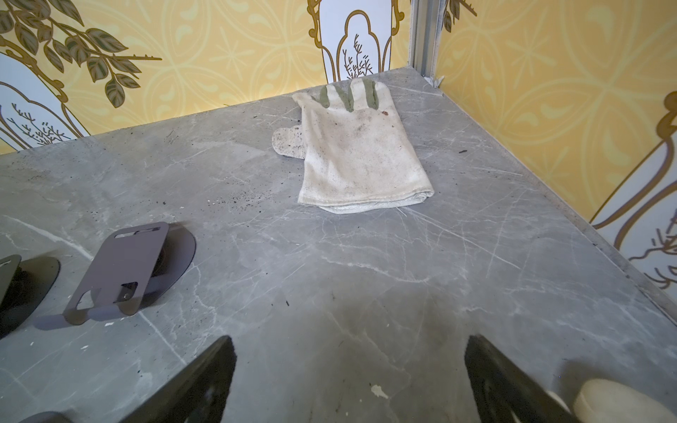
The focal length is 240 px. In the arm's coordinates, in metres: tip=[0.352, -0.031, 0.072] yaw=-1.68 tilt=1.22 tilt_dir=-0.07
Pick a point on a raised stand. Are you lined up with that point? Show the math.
Raised stand: at (124, 267)
Going straight down, the gripper lands at: (360, 385)
Offset right in the picture ~ -0.197 m
Offset up in the picture ~ 0.078 m
Picture right, in the arm's axes = (cos(yaw), sin(yaw)) = (cos(-1.68), sin(-1.68)) = (-0.109, -0.994)
Picture up, in the arm's axes = (-sin(yaw), cos(yaw)) = (0.994, -0.109)
Move = offset right * picture right + offset up * picture up = -0.197 * (-0.109, -0.994) + 0.078 * (0.994, -0.109) = (0.099, 0.187) m
Goal = tip + move = (0.352, -0.031) + (0.099, 0.187) = (0.451, 0.156) m
Length of the move = sqrt(0.099**2 + 0.187**2) = 0.212 m
Lined up (within 0.02 m)? 0.212 >= 0.02, so no
